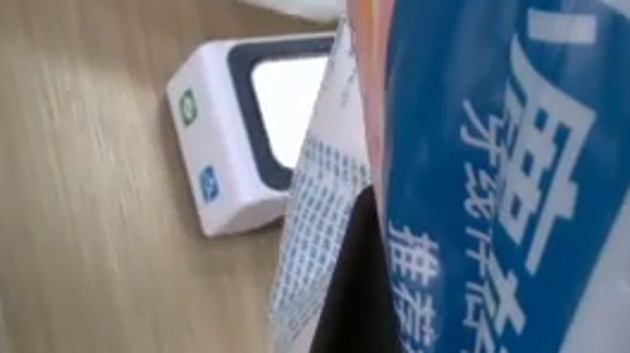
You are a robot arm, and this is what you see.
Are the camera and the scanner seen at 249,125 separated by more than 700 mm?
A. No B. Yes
A. No
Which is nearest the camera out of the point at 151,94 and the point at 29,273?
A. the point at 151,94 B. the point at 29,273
B. the point at 29,273
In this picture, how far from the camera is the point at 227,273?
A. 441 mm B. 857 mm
A. 441 mm
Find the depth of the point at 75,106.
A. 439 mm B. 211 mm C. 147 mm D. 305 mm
A. 439 mm
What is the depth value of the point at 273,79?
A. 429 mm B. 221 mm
A. 429 mm
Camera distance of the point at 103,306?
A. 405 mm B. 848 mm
A. 405 mm
